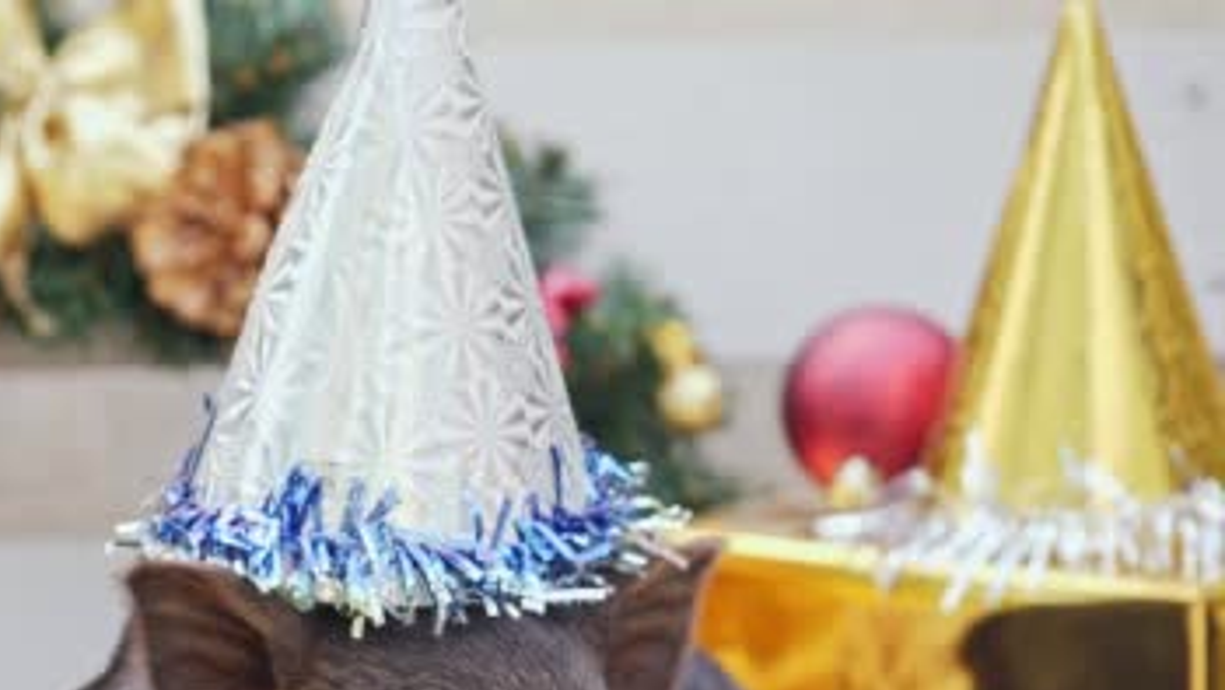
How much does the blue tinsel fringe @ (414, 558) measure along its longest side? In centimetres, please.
around 11.4 cm
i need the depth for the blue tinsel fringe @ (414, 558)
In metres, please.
around 0.951 m
